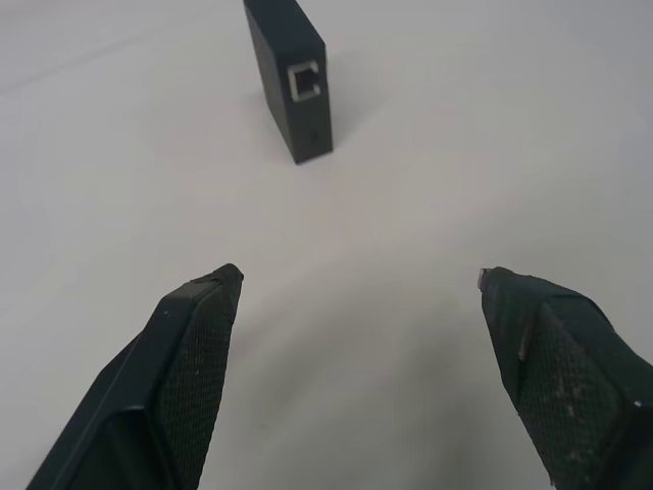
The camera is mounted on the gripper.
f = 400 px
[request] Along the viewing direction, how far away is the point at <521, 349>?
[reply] Roughly 8 centimeters.
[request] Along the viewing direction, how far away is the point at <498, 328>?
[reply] Roughly 9 centimeters.
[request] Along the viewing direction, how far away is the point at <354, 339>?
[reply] Roughly 12 centimeters.
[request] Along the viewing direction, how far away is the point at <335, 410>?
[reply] Roughly 11 centimeters.
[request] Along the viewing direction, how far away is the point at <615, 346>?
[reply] Roughly 6 centimeters.
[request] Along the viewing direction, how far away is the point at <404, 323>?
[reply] Roughly 12 centimeters.
